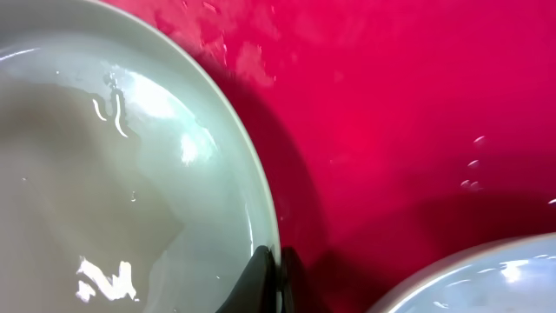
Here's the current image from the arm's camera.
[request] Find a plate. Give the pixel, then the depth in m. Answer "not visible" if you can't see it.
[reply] (103,174), 0.111m
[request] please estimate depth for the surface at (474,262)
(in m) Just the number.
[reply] 0.089
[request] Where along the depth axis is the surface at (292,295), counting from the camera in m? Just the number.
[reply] 0.062
